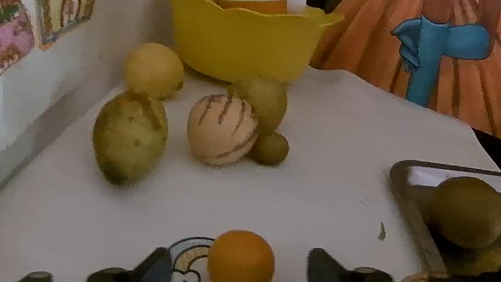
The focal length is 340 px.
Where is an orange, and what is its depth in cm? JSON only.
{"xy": [240, 259], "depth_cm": 15.2}
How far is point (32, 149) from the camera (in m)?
0.213
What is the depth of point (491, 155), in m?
0.755
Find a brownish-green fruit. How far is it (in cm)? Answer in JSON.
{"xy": [129, 133], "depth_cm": 20.2}
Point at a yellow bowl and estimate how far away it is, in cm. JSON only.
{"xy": [229, 45], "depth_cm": 33.1}
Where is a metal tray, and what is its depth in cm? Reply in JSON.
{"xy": [415, 181], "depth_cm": 28.3}
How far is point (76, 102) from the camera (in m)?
0.260
